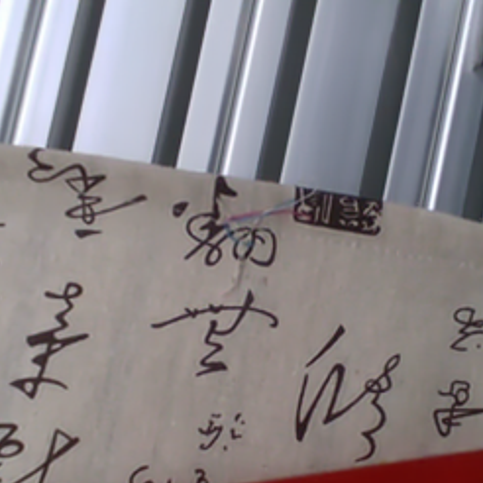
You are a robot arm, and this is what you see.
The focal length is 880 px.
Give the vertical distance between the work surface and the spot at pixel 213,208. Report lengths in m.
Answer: 0.016
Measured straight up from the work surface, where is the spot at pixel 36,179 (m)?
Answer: 0.020
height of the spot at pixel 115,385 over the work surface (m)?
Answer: 0.000
